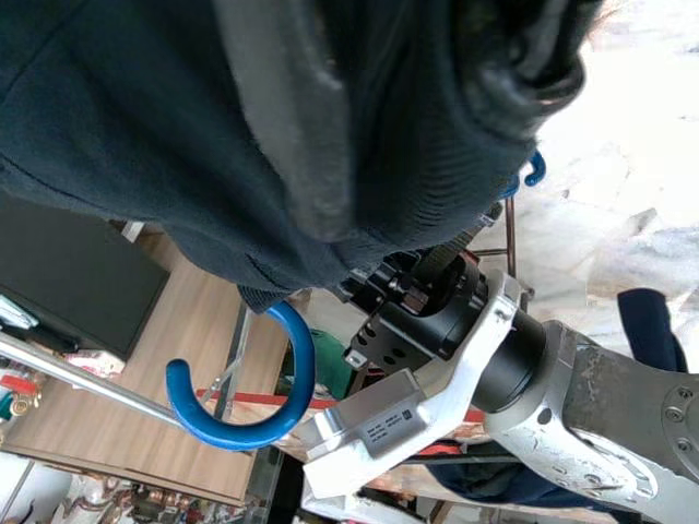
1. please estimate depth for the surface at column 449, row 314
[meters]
I'd say 0.183 m.
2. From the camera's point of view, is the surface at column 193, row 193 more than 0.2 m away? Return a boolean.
False
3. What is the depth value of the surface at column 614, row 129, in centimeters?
Looks like 94.4 cm.
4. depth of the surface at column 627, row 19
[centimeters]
Roughly 82.2 cm.
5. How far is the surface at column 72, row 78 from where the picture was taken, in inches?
About 3.5 in from the camera.
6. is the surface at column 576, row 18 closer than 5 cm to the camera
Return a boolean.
False
